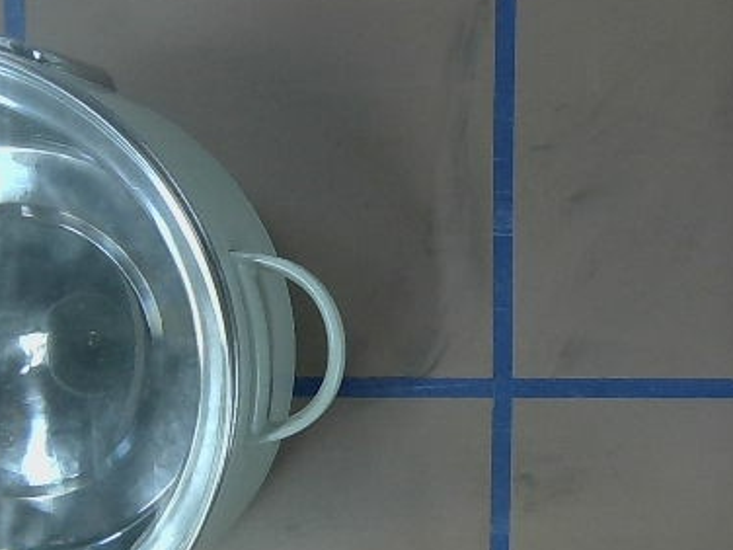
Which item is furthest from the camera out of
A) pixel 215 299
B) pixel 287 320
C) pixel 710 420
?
pixel 710 420

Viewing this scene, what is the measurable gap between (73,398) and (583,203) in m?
0.259

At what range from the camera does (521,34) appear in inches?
17.51

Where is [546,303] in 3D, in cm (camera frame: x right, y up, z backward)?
(9.0, -1.4, -44.4)

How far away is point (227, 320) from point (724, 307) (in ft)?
0.829

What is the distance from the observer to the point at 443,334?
449 mm

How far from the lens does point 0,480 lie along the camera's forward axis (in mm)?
410

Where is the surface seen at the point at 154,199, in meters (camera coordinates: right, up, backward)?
(-0.074, 0.026, -0.325)

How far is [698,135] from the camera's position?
0.438m

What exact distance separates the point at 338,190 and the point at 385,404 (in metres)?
0.110

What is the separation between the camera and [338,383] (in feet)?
1.148

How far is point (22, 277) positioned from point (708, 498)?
0.346m

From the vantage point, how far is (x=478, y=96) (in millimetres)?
447

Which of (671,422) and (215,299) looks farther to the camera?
(671,422)

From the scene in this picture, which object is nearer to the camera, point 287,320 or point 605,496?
point 287,320

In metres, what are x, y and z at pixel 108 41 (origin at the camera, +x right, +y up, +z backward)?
(-0.126, 0.114, -0.461)

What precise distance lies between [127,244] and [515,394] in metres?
0.198

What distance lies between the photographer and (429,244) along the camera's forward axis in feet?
1.473

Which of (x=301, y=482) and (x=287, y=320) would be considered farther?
(x=301, y=482)

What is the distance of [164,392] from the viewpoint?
1.327 ft

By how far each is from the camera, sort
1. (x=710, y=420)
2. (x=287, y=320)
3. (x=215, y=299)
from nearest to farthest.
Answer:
(x=215, y=299), (x=287, y=320), (x=710, y=420)

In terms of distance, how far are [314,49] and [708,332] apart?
23.9 cm

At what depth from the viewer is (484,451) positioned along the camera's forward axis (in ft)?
1.467
